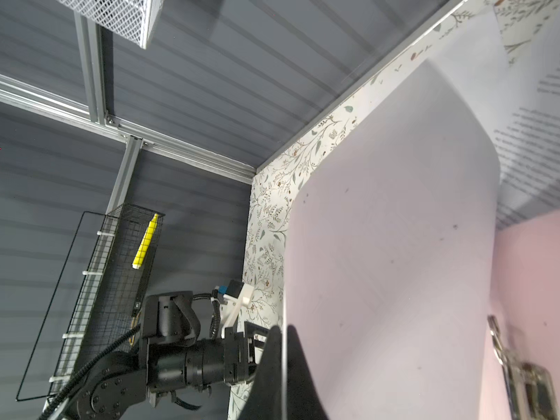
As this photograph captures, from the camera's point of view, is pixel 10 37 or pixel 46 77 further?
pixel 46 77

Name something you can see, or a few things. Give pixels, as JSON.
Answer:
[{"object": "files", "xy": [389, 254]}]

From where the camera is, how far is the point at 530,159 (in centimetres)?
22.4

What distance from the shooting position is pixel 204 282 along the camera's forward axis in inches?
28.51

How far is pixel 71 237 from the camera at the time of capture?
0.579 metres

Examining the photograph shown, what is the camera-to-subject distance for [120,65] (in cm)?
50.2

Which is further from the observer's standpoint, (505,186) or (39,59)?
(39,59)

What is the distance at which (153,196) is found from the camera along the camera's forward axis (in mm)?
704

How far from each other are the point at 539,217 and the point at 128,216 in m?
0.777

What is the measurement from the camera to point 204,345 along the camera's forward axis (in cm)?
36.1

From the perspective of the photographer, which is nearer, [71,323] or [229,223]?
[71,323]

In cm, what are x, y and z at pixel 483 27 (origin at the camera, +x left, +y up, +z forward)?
(-25.4, 21.3, 28.4)

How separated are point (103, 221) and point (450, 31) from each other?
786 mm

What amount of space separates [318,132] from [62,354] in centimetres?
72.3

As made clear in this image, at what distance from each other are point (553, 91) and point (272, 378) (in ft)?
1.118

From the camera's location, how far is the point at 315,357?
0.375 feet

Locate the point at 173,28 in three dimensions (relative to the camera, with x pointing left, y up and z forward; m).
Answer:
(0.191, 0.307, 0.421)

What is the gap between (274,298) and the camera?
0.556 meters
